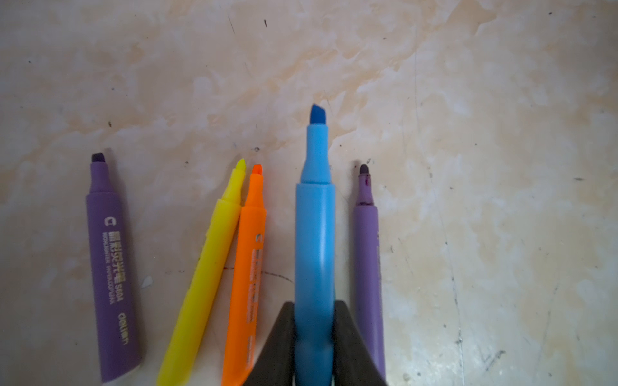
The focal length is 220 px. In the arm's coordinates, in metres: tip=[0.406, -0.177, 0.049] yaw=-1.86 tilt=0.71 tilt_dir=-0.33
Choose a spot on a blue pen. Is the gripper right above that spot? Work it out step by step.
Blue pen: pixel (314, 308)
Where the gripper would land: (312, 313)
Offset right in the picture ~ -0.001 m
Offset up in the picture ~ 0.007 m
Picture right, in the arm's axes = (cos(yaw), sin(yaw)) = (cos(-1.86), sin(-1.86)) = (-0.285, -0.958)
Picture up, in the arm's axes = (-sin(yaw), cos(yaw)) = (0.958, -0.285)
Move = offset right * picture right + offset up * picture up = -0.001 * (-0.285, -0.958) + 0.007 * (0.958, -0.285) = (0.007, -0.001) m
Goal = tip + move = (0.406, -0.177) + (0.007, -0.001) = (0.413, -0.178) m
Length of the move = sqrt(0.007**2 + (-0.001)**2) = 0.007 m
Lined up (within 0.02 m)? 0.007 < 0.02, so yes
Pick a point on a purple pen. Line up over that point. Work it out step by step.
Purple pen: pixel (117, 323)
Where the gripper would land: (312, 313)
Offset right in the picture ~ -0.103 m
Offset up in the picture ~ -0.010 m
Picture right, in the arm's axes = (cos(yaw), sin(yaw)) = (cos(-1.86), sin(-1.86)) = (-0.285, -0.958)
Picture up, in the arm's axes = (-sin(yaw), cos(yaw)) = (0.958, -0.285)
Move = offset right * picture right + offset up * picture up = -0.103 * (-0.285, -0.958) + (-0.010) * (0.958, -0.285) = (0.020, 0.102) m
Goal = tip + move = (0.406, -0.177) + (0.020, 0.102) = (0.426, -0.075) m
Length of the move = sqrt(0.020**2 + 0.102**2) = 0.104 m
Already lined up (within 0.02 m)? 0.104 >= 0.02, so no
